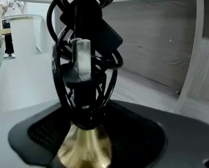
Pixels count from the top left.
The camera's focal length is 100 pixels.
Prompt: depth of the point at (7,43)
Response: Around 1.247 m.

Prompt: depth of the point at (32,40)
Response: Around 0.972 m.

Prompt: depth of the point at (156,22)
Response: Around 0.265 m.

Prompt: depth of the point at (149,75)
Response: Around 0.355 m.

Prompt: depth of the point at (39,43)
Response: Around 1.673 m.

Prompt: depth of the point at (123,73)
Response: Around 0.390 m.

